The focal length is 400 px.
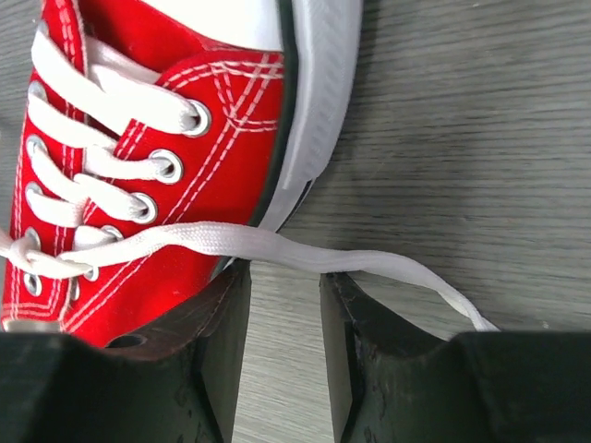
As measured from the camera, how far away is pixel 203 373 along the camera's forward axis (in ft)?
0.228

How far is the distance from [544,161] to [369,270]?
61 mm

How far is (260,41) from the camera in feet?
0.292

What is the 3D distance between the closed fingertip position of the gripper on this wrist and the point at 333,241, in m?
0.021

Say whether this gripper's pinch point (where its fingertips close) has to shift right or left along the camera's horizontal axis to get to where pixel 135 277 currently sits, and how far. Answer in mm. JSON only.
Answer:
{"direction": "left", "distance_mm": 46}

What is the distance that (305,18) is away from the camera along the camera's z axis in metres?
0.086

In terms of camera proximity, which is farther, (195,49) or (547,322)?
(547,322)

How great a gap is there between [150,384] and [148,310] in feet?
0.288

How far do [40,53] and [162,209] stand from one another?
1.97 inches

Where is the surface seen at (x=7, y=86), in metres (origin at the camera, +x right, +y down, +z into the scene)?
(-0.145, -0.068, 0.198)

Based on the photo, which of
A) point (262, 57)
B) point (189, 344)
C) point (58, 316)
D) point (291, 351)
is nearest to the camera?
point (189, 344)

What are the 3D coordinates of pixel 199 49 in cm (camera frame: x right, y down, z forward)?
(-2.3, -4.1, 9.4)

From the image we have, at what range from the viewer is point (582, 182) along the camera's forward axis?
0.102 metres

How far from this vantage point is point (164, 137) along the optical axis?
101 mm

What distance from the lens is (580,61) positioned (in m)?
0.093

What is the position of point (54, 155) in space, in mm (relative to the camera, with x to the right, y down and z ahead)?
(-71, -19, 116)

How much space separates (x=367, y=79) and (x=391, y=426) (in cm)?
9.3

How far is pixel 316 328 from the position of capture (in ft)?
0.552

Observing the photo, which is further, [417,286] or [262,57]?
[417,286]

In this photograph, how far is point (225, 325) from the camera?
0.305 ft

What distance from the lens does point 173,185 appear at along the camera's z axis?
0.108 m

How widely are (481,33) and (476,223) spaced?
5.2 centimetres

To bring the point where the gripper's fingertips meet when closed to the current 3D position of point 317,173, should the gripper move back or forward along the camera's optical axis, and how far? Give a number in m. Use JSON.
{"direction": "back", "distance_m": 0.029}

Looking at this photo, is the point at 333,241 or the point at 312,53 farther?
the point at 333,241

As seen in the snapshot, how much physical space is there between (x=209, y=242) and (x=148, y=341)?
0.044 metres

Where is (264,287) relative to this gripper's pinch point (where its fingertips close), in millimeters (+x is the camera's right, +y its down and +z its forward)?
(-9, 11, 23)

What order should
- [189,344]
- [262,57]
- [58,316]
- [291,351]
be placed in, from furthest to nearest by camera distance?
[291,351], [58,316], [262,57], [189,344]
